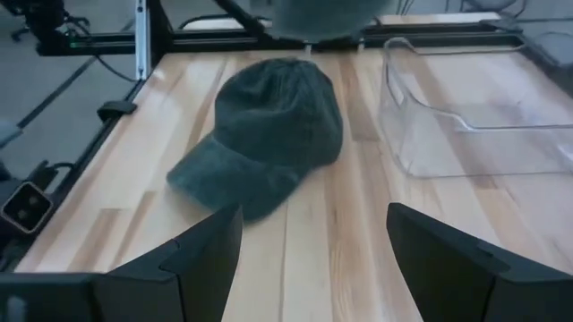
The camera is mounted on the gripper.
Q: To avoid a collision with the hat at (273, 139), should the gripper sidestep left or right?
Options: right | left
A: right
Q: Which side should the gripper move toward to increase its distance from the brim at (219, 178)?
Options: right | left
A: right
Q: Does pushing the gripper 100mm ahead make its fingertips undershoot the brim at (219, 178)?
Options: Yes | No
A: Yes
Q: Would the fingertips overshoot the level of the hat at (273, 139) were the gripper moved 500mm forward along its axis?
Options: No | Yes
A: Yes
